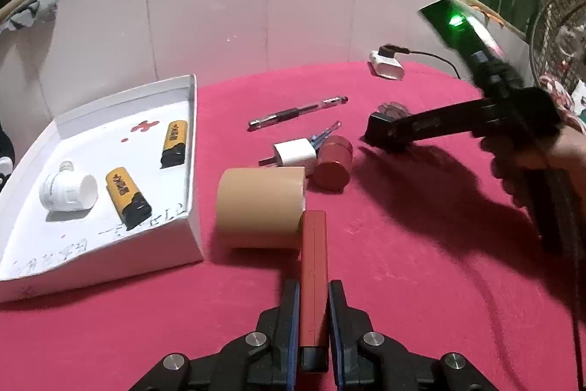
**For a two-finger grasp, how wide is the brown tape roll located at x=260, y=204 (inches)?**
Probably around 1.9 inches.

**How far is the brown tape roll located at x=260, y=204 from where the picture was taken (inches)?**
About 5.5 inches from the camera.

**Where along the depth axis is the pen located at x=330, y=102, counting from the camera (inches)?**
Estimated at 12.6 inches.

